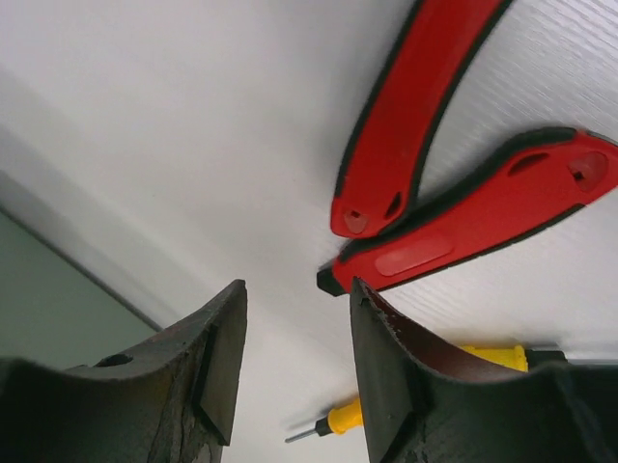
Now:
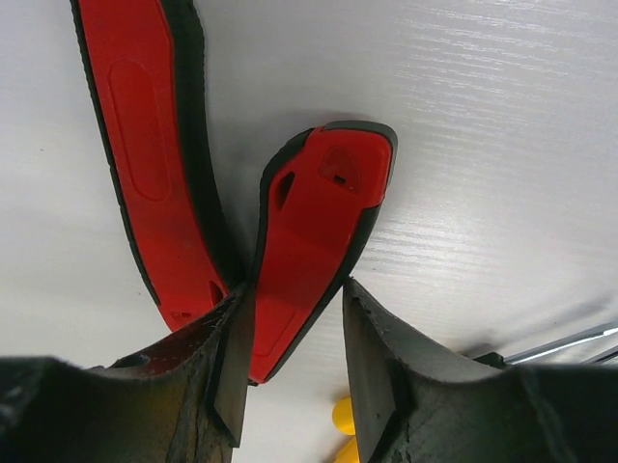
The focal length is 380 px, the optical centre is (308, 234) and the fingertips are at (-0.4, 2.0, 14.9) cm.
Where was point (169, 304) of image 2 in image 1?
[347, 199]
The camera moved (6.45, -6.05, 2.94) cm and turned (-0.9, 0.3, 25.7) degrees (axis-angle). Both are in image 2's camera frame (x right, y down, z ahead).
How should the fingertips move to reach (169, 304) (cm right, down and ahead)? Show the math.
Match in image 1: (347, 199)
Lens distortion: small
Corrected for the turn = (347, 199) rotated by (0.9, -0.3, -25.7) degrees = (325, 180)
Parallax in x = 325 − 169 = 156 px
Pixels from centre = 325 − 308 = 17 px
Depth = (focal length × move right − pixels from centre × move ahead) / parallax = (380 × 6.45 − 17 × 2.94) / 156 = (2451 − 49.98) / 156 = 2401.02 / 156 = 15.4 cm
Right of the camera = (x − centre x) × depth / focal length = (169 − 308) × 15.4 / 380 = -5.6 cm
Down from the camera = (y − centre y) × depth / focal length = (304 − 234) × 15.4 / 380 = 2.8 cm
From the fingertips = (right, down, depth) − fingertips = (-5.6, 2.8, 15.4) − (-0.4, 2.0, 14.9) = (-5.2, 0.8, 0.5) cm
Between the fingers? no
